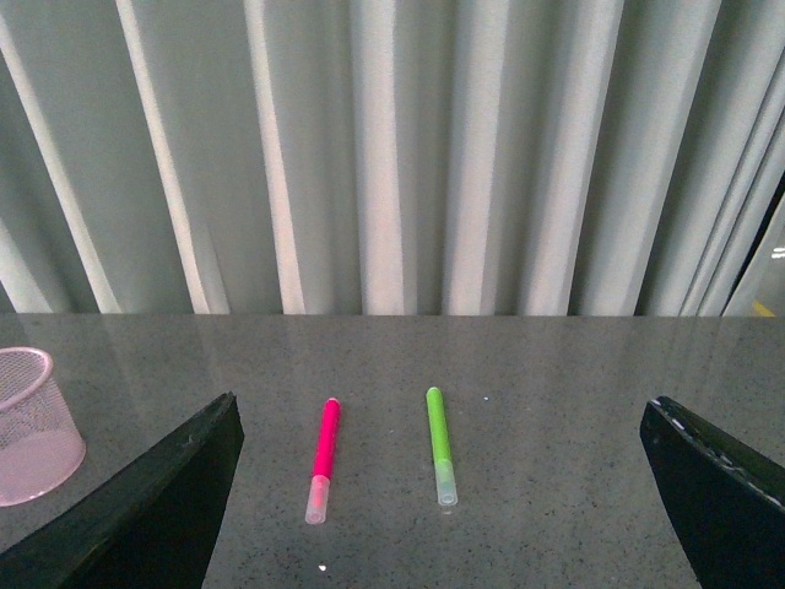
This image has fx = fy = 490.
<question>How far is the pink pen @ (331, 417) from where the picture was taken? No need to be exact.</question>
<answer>47 centimeters.</answer>
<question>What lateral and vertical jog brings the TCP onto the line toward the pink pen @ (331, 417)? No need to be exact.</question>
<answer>7 centimeters to the left / 27 centimeters down.</answer>
